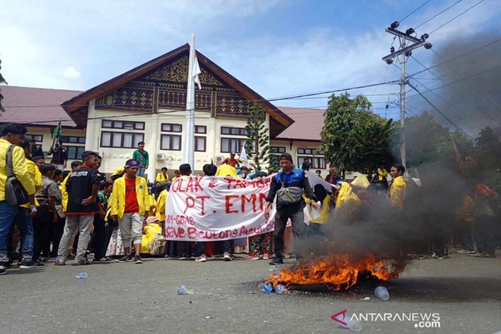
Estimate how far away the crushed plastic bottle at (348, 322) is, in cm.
293.4
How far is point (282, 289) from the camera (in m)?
4.332
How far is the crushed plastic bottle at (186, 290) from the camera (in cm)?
432.0
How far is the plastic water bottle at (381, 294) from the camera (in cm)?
392.0
